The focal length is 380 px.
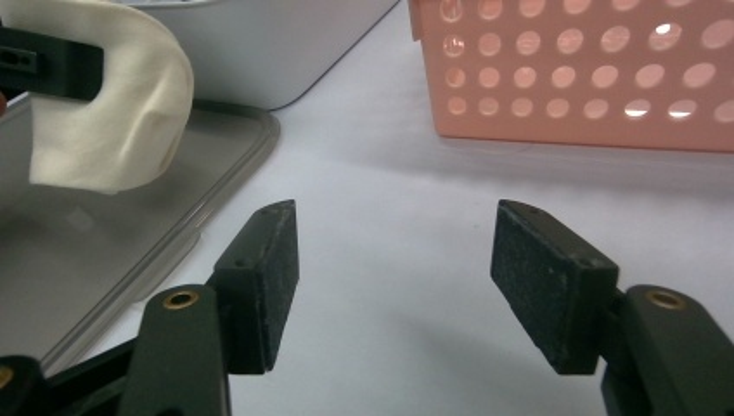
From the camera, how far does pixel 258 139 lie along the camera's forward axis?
9.19 inches

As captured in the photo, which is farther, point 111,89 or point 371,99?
point 371,99

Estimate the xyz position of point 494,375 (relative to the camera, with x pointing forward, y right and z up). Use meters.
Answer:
(0.121, 0.041, -0.054)

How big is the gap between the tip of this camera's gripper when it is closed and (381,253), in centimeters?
5.2

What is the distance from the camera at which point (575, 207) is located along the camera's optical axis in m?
0.16

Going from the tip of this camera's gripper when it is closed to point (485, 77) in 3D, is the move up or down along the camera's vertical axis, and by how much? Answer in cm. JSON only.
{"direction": "up", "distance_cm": 6.5}

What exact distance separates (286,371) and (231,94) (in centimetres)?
19.5

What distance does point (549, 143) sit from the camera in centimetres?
18.3

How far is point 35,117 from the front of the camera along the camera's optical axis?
0.16 metres

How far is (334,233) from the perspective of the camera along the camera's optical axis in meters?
0.18

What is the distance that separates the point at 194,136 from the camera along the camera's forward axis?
0.846ft

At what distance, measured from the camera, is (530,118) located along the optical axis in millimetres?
176

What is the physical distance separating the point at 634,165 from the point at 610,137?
0.02 m

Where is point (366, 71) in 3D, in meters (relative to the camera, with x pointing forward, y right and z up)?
(0.275, 0.000, 0.099)

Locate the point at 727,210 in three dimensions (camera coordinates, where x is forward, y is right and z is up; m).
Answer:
(0.142, 0.137, -0.001)

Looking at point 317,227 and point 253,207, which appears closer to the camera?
point 317,227

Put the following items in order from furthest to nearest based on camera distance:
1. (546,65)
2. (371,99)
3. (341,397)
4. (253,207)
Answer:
(371,99)
(253,207)
(546,65)
(341,397)

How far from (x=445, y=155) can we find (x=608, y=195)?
0.247ft

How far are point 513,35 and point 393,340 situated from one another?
0.13 meters

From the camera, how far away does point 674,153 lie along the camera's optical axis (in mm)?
165

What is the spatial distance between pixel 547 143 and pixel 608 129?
0.03 metres

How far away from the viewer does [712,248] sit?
0.13m

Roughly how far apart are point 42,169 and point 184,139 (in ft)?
0.33

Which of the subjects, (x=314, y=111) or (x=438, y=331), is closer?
(x=438, y=331)

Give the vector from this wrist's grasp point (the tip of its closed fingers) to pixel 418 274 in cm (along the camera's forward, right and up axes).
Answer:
(4.0, 1.2, -2.1)

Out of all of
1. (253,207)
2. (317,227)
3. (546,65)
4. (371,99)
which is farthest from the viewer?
(371,99)

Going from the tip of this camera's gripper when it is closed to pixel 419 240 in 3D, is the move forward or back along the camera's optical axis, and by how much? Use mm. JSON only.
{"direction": "forward", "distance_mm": 51}
